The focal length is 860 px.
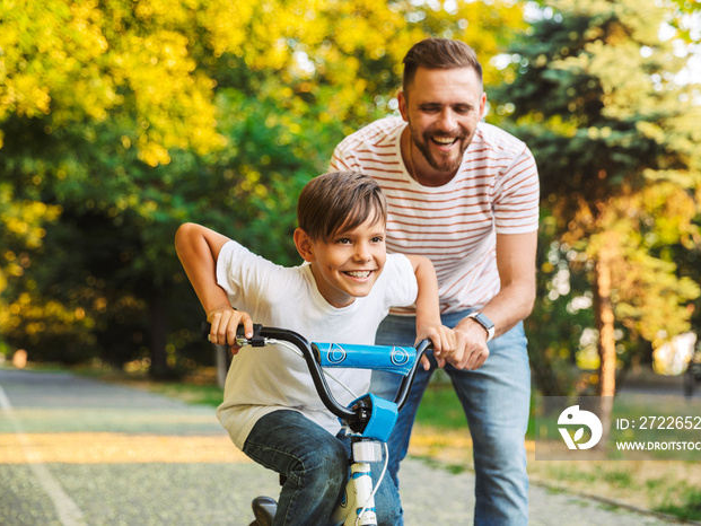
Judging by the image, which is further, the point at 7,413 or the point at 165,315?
the point at 165,315

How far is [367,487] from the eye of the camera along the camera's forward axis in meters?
2.26

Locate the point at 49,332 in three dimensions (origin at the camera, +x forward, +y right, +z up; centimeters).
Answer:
(4512, -1580, -364)

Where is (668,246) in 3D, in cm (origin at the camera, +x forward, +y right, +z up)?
(2088, 776, 40)

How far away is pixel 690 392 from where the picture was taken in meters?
20.6

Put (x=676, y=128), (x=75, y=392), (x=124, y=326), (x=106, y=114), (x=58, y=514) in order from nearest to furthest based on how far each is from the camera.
(x=58, y=514)
(x=676, y=128)
(x=106, y=114)
(x=75, y=392)
(x=124, y=326)

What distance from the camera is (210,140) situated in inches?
495

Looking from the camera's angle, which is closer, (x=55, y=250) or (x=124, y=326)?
(x=55, y=250)

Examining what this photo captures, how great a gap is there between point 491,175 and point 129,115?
31.8ft

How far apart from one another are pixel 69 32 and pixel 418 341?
7.17 metres

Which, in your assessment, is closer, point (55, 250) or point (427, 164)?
point (427, 164)

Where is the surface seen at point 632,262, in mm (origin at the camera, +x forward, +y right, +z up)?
(11387, 3752, 7)

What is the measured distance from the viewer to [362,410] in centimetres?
228

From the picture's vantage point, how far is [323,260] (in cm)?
249

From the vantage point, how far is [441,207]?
319 centimetres

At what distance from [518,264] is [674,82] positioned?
772 cm

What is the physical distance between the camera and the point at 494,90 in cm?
1111

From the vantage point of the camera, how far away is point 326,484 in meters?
2.36

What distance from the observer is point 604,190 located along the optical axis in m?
10.7

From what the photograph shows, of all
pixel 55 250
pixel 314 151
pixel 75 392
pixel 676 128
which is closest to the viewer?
pixel 676 128

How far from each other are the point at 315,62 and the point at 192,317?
9297 mm

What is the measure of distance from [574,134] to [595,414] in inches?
145

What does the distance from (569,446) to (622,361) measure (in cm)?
572
